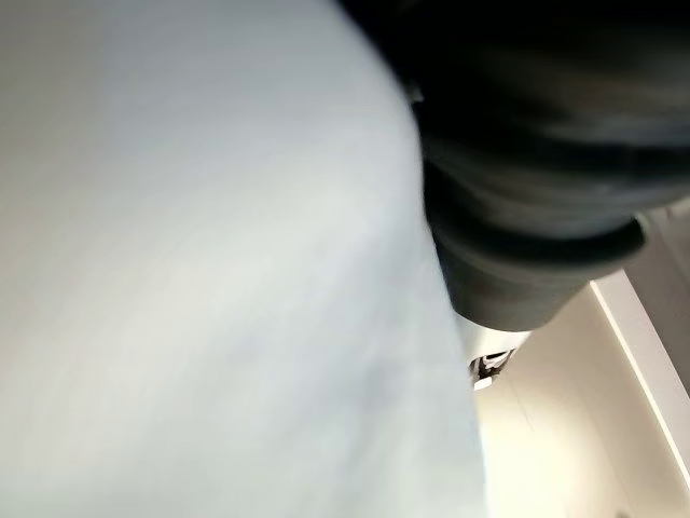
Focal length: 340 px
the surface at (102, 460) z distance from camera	3.2 in
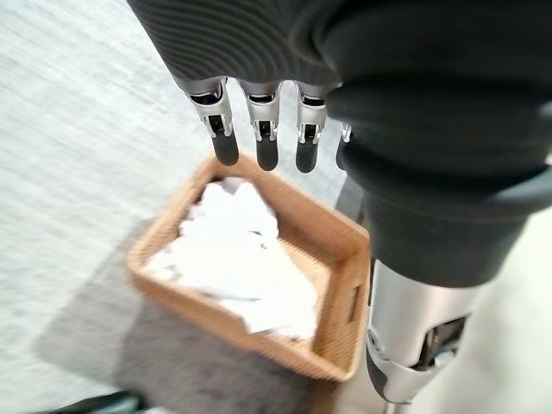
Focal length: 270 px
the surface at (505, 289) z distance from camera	17.0 in
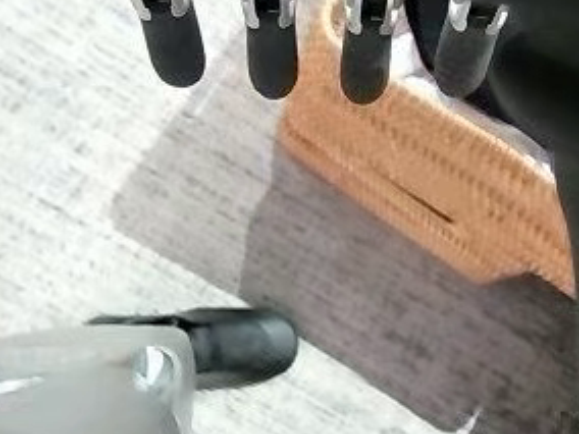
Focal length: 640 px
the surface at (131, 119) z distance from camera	23.8 in
